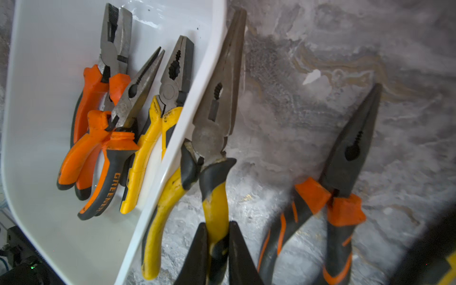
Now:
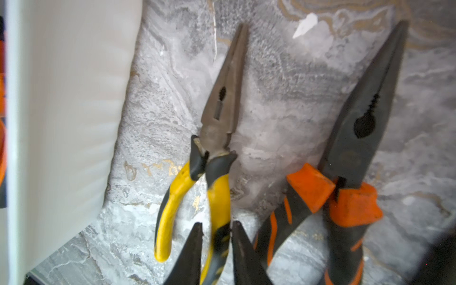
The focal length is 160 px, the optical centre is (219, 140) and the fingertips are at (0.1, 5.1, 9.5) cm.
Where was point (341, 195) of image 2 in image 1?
[335, 202]
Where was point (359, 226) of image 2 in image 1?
[348, 226]
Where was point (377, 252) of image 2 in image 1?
[364, 252]
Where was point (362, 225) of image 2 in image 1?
[350, 225]
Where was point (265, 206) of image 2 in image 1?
[276, 209]
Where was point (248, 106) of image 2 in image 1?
[266, 130]
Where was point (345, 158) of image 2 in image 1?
[338, 174]
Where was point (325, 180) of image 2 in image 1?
[323, 189]
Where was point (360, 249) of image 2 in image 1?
[349, 245]
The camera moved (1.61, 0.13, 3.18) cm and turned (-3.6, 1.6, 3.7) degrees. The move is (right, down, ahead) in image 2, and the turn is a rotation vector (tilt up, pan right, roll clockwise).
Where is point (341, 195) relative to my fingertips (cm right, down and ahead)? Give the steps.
Match in image 1: (335, 202)
Lens distortion: small
Without the rotation = (335, 202) rotated by (3.6, -1.6, -3.7) degrees = (329, 183)
Disparity in x = 329 − 341 = -12 px
Pixels from centre = 329 − 219 = 110 px
Depth = (focal length × move right − pixels from centre × move ahead) / disparity = (160 × 1.61 − 110 × 3.18) / (-12) = (257.6 − 349.8) / (-12) = -92.2 / (-12) = 7.7 cm
Right of the camera = (x − centre x) × depth / focal length = (341 − 219) × 7.7 / 160 = 5.9 cm
Down from the camera = (y − centre y) × depth / focal length = (195 − 140) × 7.7 / 160 = 2.6 cm
From the fingertips = (right, down, depth) − fingertips = (5.9, 2.6, 7.7) − (0.1, 5.1, 9.5) = (5.8, -2.5, -1.8) cm
If I closed now, would that point be between the fingertips? no
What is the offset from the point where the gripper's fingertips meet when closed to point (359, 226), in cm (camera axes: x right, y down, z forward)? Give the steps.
Match in image 1: (348, 226)
Lens distortion: small
Without the rotation = (348, 226) rotated by (3.6, -1.6, -3.7) degrees = (342, 204)
Disparity in y = 204 − 226 = -22 px
Pixels from centre = 204 − 140 = 64 px
Depth = (focal length × move down − pixels from centre × move ahead) / disparity = (160 × 0.13 − 64 × 3.18) / (-22) = (20.8 − 203.52) / (-22) = -182.72 / (-22) = 8.3 cm
Right of the camera ≈ 7.3 cm
Down from the camera ≈ 4.2 cm
From the fingertips = (right, down, depth) − fingertips = (7.3, 4.2, 8.3) − (0.1, 5.1, 9.5) = (7.2, -0.9, -1.2) cm
If I closed now, would that point be between the fingertips? no
